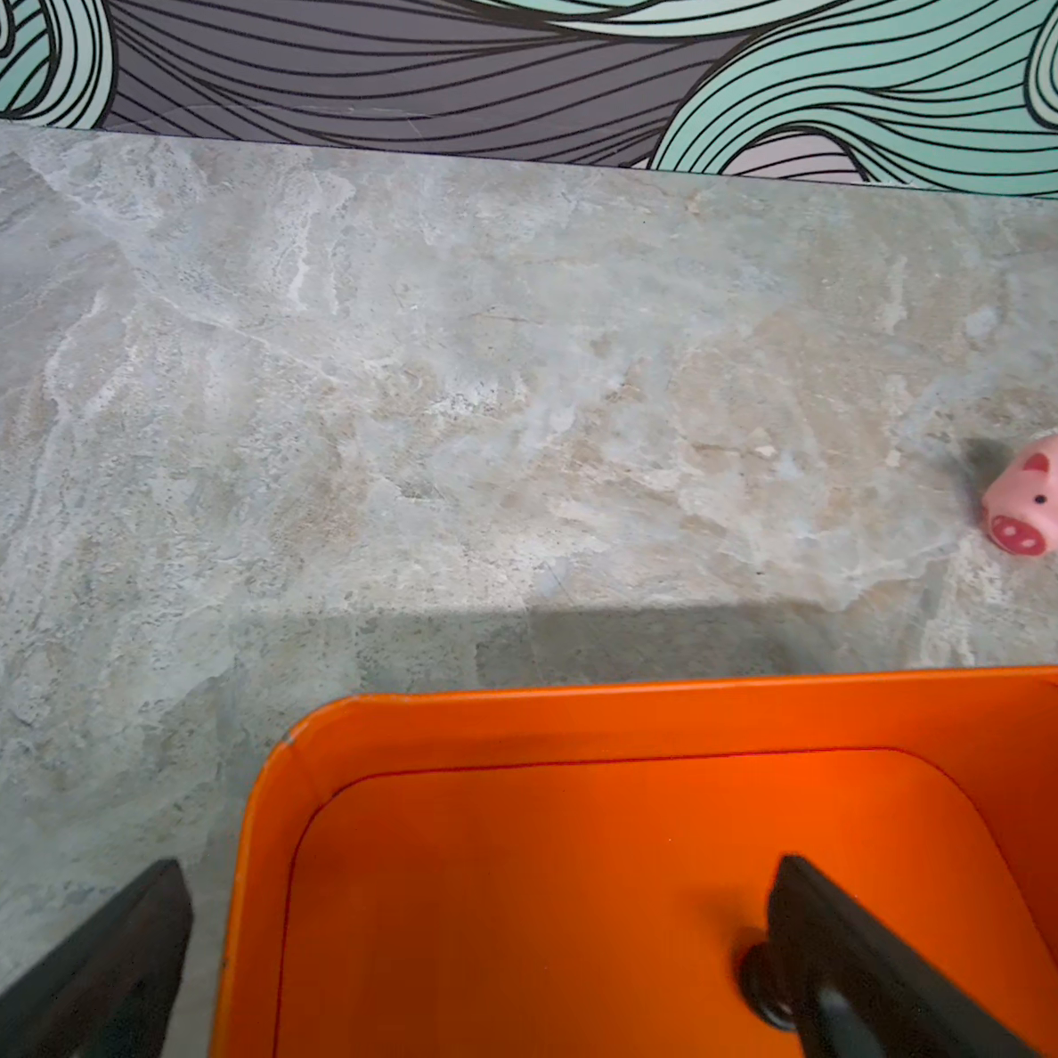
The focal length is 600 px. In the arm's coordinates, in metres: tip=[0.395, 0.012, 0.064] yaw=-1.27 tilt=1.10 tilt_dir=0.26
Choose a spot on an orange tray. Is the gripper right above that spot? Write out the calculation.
Orange tray: at (505, 870)
Where the gripper would land: (459, 928)
Error right in the image ≈ 0.011 m
Error up in the image ≈ 0.011 m
Image right, in the arm's axes = (cos(yaw), sin(yaw)) = (cos(-1.27), sin(-1.27)) = (0.296, -0.955)
Image up, in the arm's axes = (-sin(yaw), cos(yaw)) = (0.955, 0.296)
Move = error right × image right + error up × image up = 0.011 × (0.296, -0.955) + 0.011 × (0.955, 0.296) = (0.014, -0.007) m
Goal = tip + move = (0.395, 0.012) + (0.014, -0.007) = (0.409, 0.005) m
Length of the move = √(0.014² + (-0.007)²) = 0.016 m
Lined up (within 0.02 m)? 0.016 < 0.02, so yes
